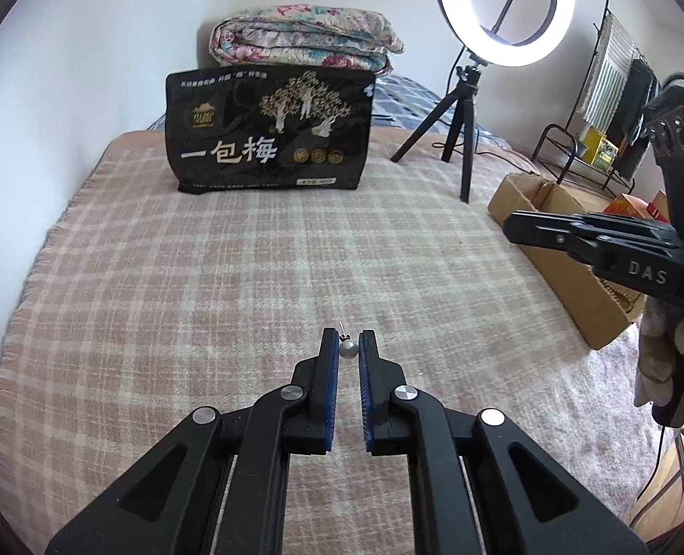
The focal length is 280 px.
### Which one is less deep in the scene, the tripod at 469,124 or the cardboard box at 560,258?
That would be the cardboard box.

### How much distance lies between the tripod at 469,124 and the cardboard box at 560,258, point to point (m)?
It comes to 0.223 meters.

### The black snack bag at 272,133 — depth (m)?
0.278 meters, roughly.

